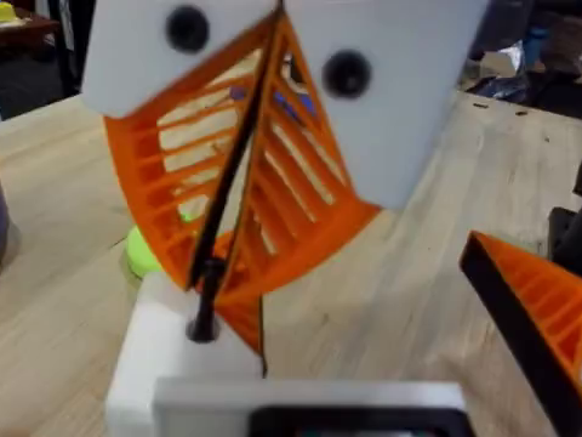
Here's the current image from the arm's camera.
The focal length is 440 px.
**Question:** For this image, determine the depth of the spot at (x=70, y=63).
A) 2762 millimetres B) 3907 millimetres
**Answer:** A

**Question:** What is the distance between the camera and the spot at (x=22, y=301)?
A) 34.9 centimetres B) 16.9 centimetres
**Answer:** A

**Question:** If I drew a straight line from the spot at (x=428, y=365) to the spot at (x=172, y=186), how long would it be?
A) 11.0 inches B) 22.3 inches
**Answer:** A

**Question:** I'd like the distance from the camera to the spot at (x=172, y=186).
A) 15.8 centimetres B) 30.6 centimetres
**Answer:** A

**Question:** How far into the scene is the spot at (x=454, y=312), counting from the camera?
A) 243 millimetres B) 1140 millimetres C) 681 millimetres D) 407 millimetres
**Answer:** D

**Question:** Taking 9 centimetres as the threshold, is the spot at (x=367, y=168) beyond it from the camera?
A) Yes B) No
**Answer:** A

